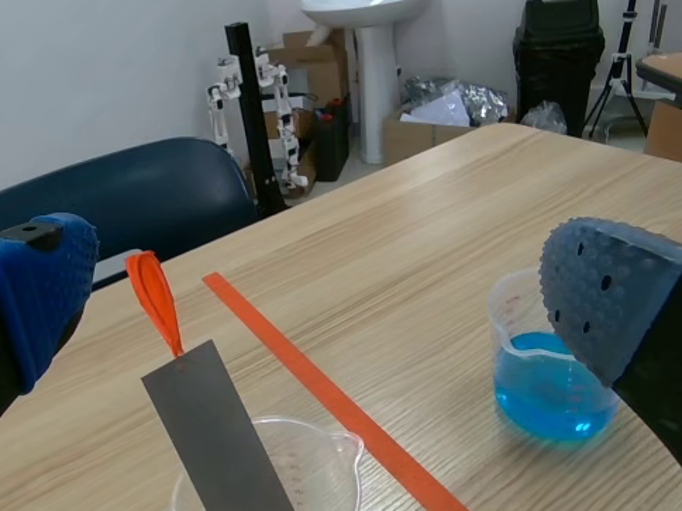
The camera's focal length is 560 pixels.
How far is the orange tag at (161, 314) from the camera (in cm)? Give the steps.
Physical size ≈ 5.6 cm
Opposite edges: (138, 254), (177, 355)
Apparent size = √((177 - 138)² + (355 - 254)²) = 108 px
Distance from the camera = focal length × physical size / apparent size = 560 × 5.6 / 108 = 29.0 cm
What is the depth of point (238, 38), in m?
1.832
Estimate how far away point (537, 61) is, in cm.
217.3
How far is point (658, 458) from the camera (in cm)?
34.1
